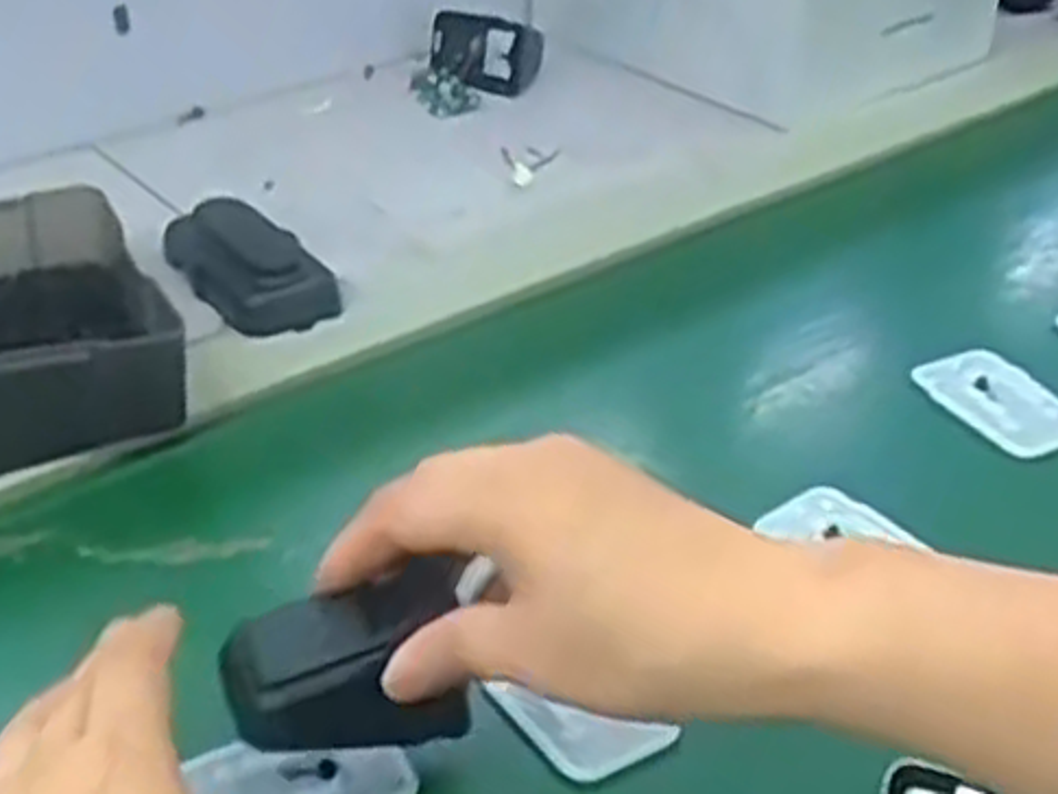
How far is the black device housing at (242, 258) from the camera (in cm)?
65.2
